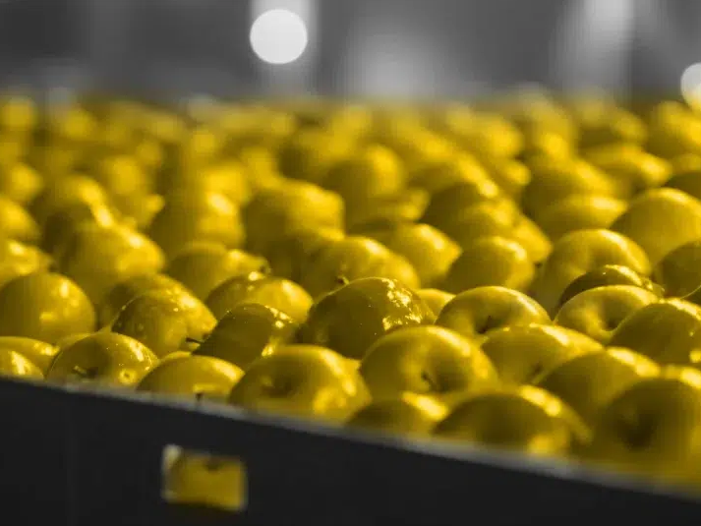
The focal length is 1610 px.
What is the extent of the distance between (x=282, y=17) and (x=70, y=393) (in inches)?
156

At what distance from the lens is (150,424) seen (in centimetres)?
102

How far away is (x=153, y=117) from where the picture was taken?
3.80 m

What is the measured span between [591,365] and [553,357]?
0.13 m

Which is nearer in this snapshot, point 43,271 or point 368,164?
point 43,271

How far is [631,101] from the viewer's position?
3681 mm

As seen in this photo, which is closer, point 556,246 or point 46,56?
point 556,246

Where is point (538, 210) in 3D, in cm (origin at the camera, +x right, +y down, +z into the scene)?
(24, -7, 205)

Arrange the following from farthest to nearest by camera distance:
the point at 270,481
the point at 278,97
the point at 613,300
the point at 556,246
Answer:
the point at 278,97 > the point at 556,246 > the point at 613,300 > the point at 270,481

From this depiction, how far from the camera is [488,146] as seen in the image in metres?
2.68

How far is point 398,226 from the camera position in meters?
1.87

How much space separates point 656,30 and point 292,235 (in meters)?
2.67

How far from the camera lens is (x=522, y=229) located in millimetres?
1874

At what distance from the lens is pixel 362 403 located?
1.21 m

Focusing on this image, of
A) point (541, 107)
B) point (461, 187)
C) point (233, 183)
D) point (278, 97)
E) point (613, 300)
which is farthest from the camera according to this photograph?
point (278, 97)

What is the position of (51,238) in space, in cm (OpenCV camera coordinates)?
(-38, -3, 203)

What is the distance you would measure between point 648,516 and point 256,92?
4139mm

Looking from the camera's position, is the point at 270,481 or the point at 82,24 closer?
the point at 270,481

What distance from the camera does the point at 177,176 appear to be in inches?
97.3

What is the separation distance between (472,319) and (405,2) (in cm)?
347

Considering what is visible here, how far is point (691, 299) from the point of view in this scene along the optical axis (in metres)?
1.46

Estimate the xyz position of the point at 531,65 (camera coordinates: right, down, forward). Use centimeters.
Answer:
(51, -56, 460)

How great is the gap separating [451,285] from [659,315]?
431 millimetres
